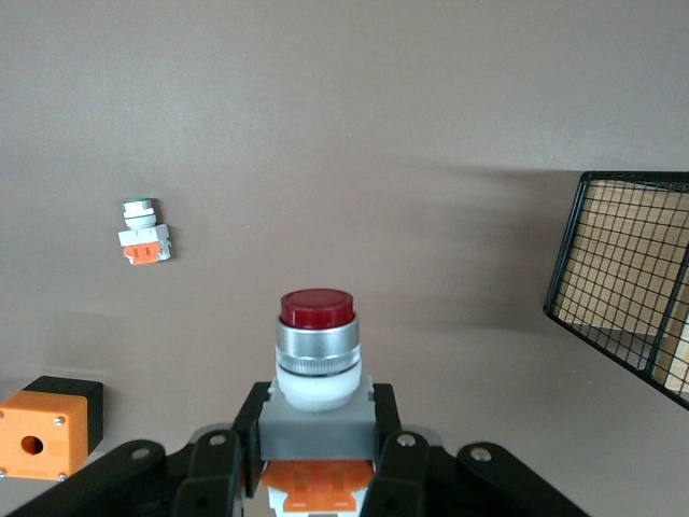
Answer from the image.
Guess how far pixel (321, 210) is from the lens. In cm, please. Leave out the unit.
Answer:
42.9
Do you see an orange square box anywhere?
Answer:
Yes
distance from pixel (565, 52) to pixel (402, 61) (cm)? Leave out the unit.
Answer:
16.0
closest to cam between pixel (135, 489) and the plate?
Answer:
No plate in this image
